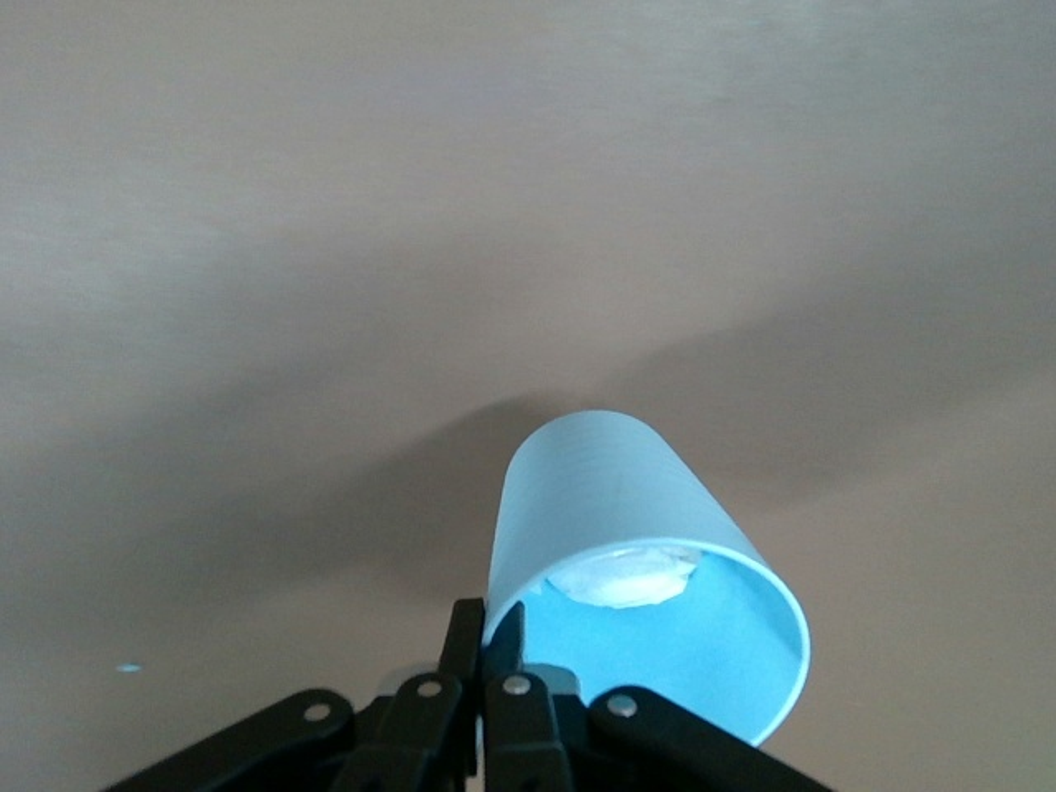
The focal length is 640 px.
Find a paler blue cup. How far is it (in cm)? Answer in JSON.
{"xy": [606, 518], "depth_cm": 14.5}
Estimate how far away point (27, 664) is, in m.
0.27
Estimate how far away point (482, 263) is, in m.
0.23
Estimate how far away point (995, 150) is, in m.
0.22
